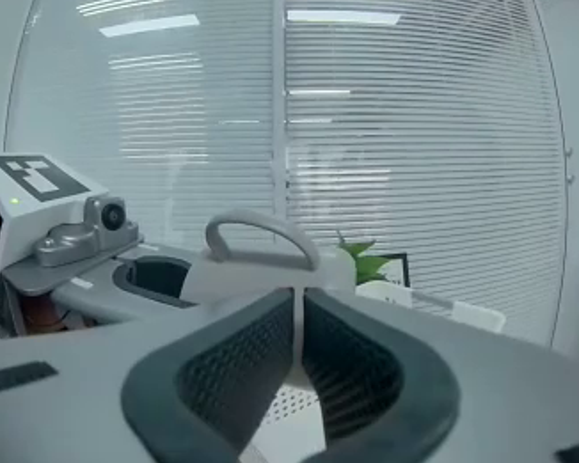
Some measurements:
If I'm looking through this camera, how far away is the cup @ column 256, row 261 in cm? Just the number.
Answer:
15.2
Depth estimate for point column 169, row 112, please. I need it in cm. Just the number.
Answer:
72.2
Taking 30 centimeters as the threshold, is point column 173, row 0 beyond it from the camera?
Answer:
Yes.
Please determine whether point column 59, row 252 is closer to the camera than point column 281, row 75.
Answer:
Yes.
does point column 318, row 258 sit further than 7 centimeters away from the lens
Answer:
Yes.
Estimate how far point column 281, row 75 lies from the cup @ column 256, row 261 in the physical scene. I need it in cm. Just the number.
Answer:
71.3
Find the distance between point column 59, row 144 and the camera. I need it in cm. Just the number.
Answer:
74.2
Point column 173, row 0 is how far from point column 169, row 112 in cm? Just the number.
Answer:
41.1
